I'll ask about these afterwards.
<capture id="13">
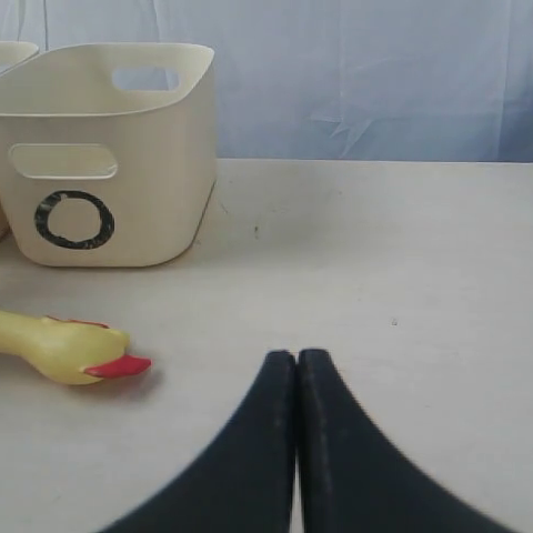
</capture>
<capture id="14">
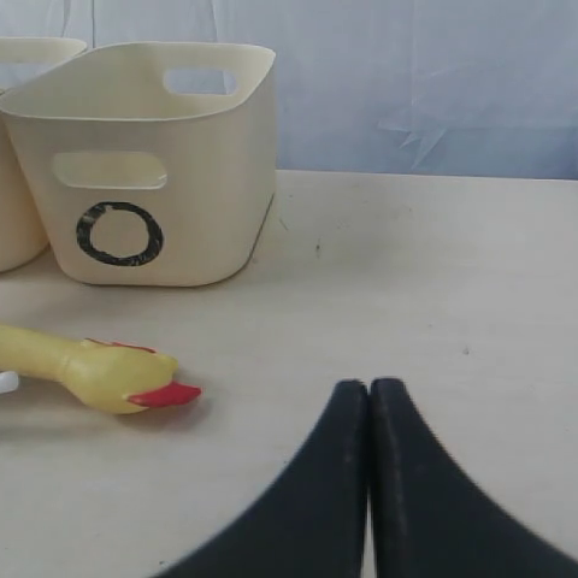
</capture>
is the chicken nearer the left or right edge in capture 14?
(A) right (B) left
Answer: B
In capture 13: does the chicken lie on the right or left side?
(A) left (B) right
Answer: A
